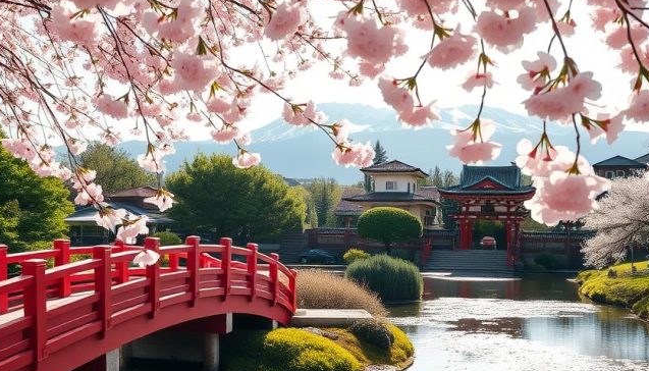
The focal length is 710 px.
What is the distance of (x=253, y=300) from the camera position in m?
12.6

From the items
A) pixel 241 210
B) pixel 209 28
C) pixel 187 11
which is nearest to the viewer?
pixel 187 11

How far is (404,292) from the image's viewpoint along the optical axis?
933 inches

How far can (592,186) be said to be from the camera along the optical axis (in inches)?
92.8

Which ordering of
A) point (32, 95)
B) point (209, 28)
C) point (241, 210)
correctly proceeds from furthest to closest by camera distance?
point (241, 210), point (32, 95), point (209, 28)

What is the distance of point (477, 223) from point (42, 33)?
132 feet

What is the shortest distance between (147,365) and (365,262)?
12423 mm

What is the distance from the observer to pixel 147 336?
12.6 metres

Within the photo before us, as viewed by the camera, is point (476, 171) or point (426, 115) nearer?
point (426, 115)

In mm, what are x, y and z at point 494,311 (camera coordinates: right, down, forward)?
(5155, 3844, 22173)

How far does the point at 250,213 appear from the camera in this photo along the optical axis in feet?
127

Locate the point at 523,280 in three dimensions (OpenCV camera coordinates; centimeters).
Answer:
(896, 433, 3311)

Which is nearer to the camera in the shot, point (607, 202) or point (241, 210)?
point (607, 202)

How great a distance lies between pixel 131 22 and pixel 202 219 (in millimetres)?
33381

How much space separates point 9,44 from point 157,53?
98.9 inches

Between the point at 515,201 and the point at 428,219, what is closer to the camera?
the point at 515,201

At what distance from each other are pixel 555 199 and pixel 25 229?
65.9 feet

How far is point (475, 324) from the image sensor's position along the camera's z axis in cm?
1939

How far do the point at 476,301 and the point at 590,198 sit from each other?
76.1 ft

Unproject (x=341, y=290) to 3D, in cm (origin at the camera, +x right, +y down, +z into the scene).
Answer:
(40, 253, 1710)

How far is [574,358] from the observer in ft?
50.6

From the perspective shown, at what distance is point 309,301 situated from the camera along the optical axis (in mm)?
16815

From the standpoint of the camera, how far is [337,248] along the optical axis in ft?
139
